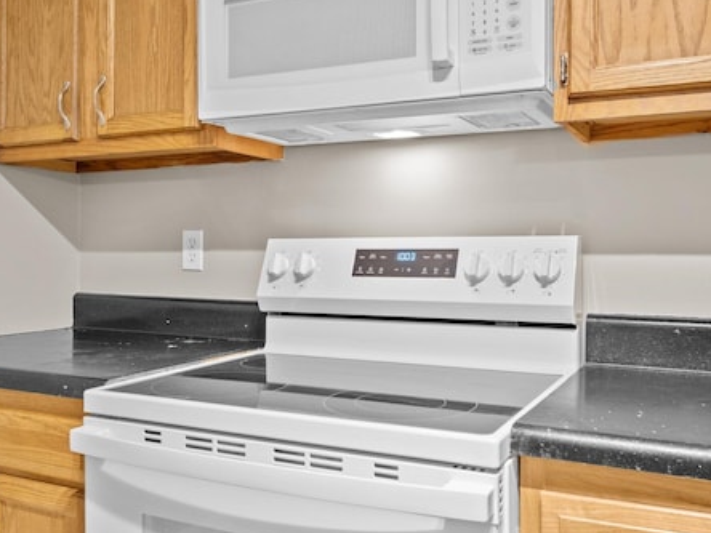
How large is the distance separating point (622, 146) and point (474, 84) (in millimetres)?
429

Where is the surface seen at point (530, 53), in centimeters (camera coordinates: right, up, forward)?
(32, 39, 136)

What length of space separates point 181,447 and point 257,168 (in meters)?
0.96

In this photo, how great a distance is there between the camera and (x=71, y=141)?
6.48 feet

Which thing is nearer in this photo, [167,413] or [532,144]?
[167,413]

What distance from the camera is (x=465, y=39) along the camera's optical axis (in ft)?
4.64

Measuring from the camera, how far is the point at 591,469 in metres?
1.09

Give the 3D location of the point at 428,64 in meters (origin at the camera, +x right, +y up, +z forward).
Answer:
(0.14, 0.40, 1.45)

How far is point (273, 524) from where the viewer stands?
125 centimetres

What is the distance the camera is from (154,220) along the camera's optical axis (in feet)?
7.43

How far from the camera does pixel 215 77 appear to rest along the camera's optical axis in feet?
5.56

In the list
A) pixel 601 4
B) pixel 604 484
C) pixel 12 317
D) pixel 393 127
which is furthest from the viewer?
pixel 12 317

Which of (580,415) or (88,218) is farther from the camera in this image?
(88,218)

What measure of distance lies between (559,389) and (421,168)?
696mm

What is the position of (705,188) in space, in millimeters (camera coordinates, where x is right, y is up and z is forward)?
(734, 165, 1553)

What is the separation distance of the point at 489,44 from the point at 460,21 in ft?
0.25

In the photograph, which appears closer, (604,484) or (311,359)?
(604,484)

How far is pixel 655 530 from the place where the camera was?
1.04 meters

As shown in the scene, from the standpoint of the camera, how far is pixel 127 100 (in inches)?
73.6

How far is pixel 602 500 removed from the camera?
42.5 inches

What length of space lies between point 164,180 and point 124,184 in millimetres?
155

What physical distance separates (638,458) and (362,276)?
875mm

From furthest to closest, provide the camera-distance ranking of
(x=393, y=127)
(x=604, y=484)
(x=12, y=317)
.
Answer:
(x=12, y=317) → (x=393, y=127) → (x=604, y=484)
